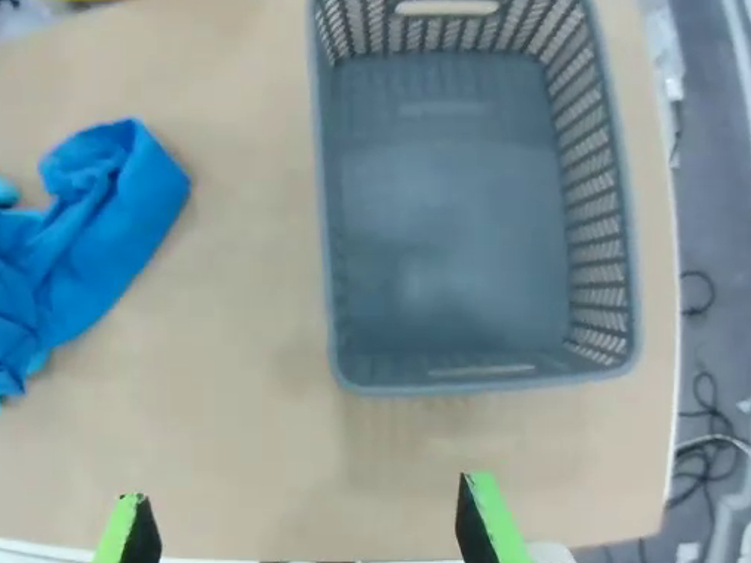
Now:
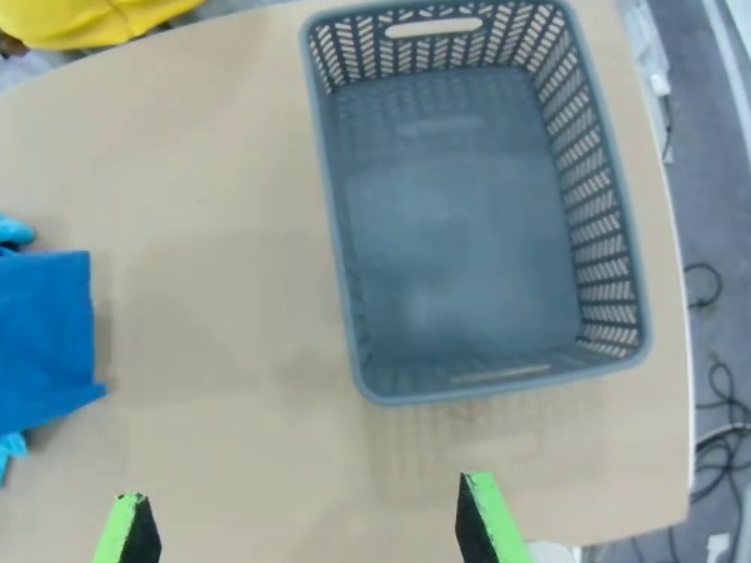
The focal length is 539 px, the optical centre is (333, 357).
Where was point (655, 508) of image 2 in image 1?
[628, 519]
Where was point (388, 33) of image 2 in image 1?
[399, 9]
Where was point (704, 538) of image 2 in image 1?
[674, 545]
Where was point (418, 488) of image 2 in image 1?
[389, 476]
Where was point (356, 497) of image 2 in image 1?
[325, 480]
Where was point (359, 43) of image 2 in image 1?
[367, 17]
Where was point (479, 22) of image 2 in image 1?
[494, 7]
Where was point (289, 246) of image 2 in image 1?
[278, 220]
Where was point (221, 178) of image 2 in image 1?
[214, 144]
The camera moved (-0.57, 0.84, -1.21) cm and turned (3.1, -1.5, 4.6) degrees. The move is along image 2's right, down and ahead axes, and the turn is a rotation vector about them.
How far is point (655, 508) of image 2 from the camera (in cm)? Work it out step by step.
In image 1: (628, 519)
Lens distortion: too large to triangulate
Estimated depth ~ 47.5 cm
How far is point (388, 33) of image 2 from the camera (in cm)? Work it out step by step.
In image 1: (399, 9)
Lens distortion: too large to triangulate
Estimated depth ~ 39.8 cm
